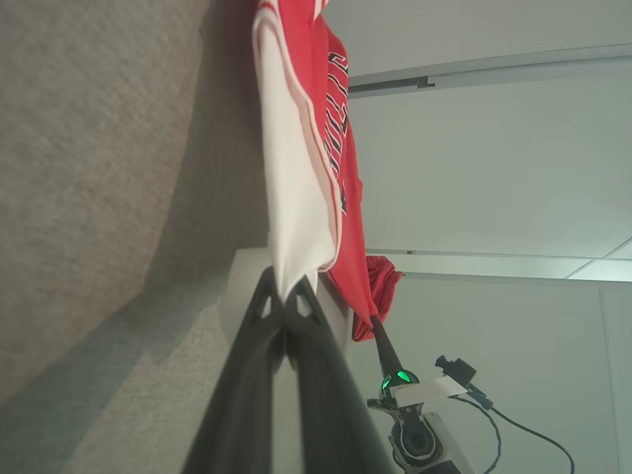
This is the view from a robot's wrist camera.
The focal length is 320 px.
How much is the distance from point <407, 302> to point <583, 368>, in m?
They're about 0.658 metres apart.

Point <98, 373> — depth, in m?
About 0.072 metres.

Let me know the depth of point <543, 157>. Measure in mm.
Its depth is about 881 millimetres.

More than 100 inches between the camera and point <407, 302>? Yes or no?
no

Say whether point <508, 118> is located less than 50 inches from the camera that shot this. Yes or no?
yes

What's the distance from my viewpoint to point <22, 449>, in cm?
About 5.5 centimetres.

